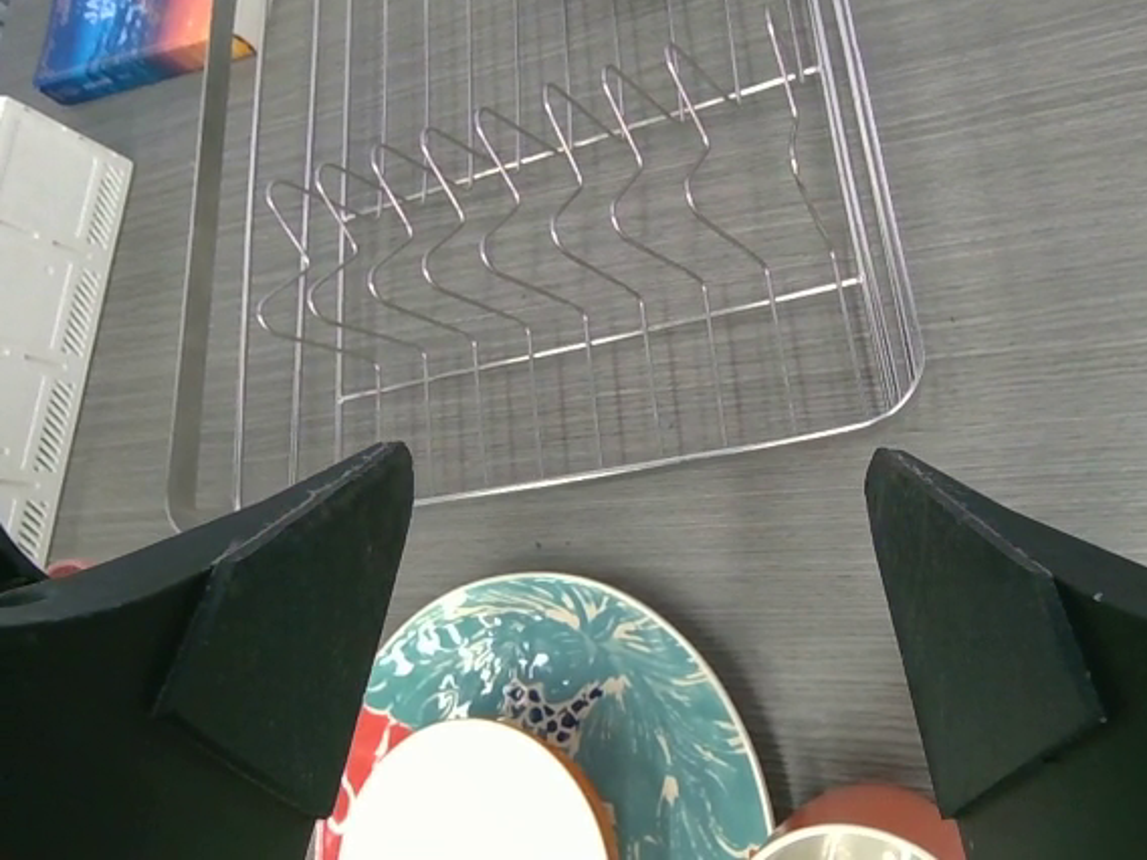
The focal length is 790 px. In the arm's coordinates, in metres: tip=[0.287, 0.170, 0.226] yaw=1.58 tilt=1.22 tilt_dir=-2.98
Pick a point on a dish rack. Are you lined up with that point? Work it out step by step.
Dish rack: pixel (572, 225)
Where the gripper would land if lowered vertically: (833, 558)
Offset right in the picture ≈ -0.124 m
Offset up in the picture ≈ 0.178 m
Picture right, in the arm's axes = (cos(yaw), sin(yaw)) = (cos(1.58), sin(1.58)) = (-0.009, 1.000)
Picture up, in the arm's axes = (-sin(yaw), cos(yaw)) = (-1.000, -0.009)
Move = offset right * picture right + offset up * picture up = -0.124 * (-0.009, 1.000) + 0.178 * (-1.000, -0.009) = (-0.177, -0.126) m
Target = tip + move = (0.287, 0.170) + (-0.177, -0.126) = (0.110, 0.044) m
Distance to move = sqrt((-0.177)^2 + (-0.126)^2) = 0.217 m
Lined up (within 0.02 m)? 0.217 >= 0.02, so no
